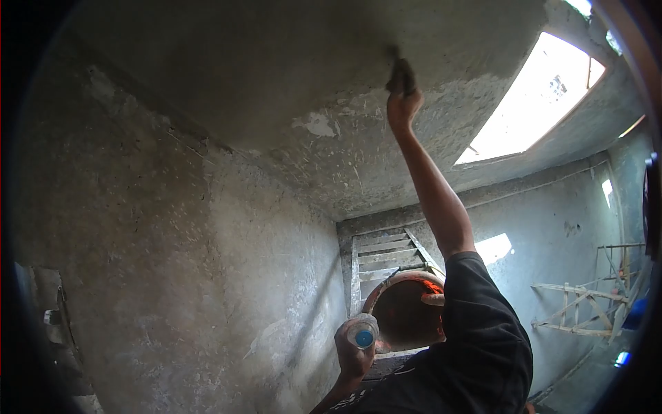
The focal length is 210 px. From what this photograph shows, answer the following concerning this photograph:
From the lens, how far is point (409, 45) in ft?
1.109

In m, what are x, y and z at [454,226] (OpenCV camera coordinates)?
(0.213, 0.036, 0.333)

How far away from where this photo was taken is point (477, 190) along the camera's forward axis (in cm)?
197.0

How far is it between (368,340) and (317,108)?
561mm

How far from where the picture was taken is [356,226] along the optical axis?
221.7 cm

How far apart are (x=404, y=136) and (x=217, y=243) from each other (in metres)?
0.511

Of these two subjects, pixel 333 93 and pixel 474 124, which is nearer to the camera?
pixel 333 93

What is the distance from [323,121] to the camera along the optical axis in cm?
59.9

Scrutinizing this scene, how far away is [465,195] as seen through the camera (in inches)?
78.15

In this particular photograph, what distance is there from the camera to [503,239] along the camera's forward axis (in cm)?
188.2

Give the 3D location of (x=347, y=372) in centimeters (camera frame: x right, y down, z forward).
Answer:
(2.8, 36.6, 36.4)

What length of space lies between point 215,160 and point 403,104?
505 mm

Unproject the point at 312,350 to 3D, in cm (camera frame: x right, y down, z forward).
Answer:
(-11.7, 76.0, 93.4)

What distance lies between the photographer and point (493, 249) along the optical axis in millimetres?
1923

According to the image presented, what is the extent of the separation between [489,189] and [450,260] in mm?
2287

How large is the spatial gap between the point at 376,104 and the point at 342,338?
1.950 feet

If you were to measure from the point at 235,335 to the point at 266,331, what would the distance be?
169 millimetres

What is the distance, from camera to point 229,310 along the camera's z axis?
468 mm

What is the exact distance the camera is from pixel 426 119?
2.126 feet
